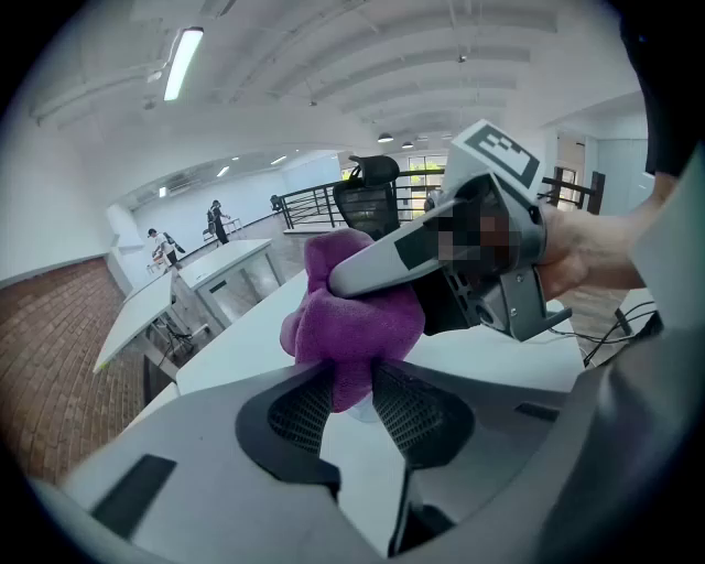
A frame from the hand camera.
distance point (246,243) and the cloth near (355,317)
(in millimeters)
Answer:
1308 mm.
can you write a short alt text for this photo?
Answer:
a fisheye view of two grippers holding a soft purple item over a white table, with people working in the background.
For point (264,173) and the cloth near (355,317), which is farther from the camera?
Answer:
Point (264,173).
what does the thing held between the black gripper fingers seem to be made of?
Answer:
it looks like soft, fuzzy fabric.
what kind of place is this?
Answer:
a big, bright indoor workspace with white tables
